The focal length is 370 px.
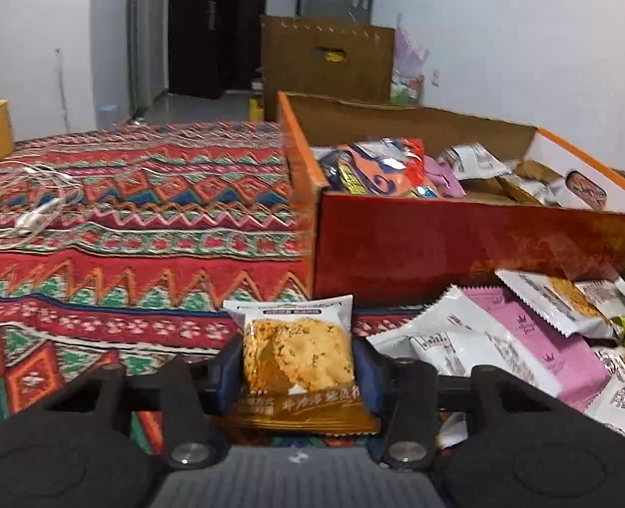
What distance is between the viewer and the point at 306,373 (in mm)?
126

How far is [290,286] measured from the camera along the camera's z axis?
0.695 feet

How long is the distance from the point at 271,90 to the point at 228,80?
11.390 ft

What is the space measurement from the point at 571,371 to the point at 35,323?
28.0 cm

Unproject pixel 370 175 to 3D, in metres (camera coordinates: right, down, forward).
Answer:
(0.041, -0.055, 0.255)

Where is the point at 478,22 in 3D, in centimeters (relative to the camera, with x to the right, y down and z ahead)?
(69.5, -95.3, 121.3)

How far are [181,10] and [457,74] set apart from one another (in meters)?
3.42

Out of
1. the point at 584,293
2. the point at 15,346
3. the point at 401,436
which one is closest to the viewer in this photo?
the point at 401,436

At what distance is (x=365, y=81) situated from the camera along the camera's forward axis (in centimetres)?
100.0

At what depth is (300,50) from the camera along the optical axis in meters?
0.94

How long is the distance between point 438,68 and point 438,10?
12.57 inches

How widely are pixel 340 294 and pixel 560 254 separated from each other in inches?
5.82

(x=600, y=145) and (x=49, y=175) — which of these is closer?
(x=49, y=175)

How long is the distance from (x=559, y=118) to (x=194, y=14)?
3905 mm

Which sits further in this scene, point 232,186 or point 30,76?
point 30,76

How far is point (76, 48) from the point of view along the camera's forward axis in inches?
71.17

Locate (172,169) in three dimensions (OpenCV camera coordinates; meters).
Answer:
(-0.135, -0.082, 0.337)

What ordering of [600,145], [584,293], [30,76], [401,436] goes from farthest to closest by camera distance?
[30,76] → [600,145] → [584,293] → [401,436]

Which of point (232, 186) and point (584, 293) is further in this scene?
point (232, 186)

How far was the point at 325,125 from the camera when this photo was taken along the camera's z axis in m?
0.36

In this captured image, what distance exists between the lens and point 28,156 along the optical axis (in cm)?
36.2

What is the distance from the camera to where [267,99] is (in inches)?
38.66

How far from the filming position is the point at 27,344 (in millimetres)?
148
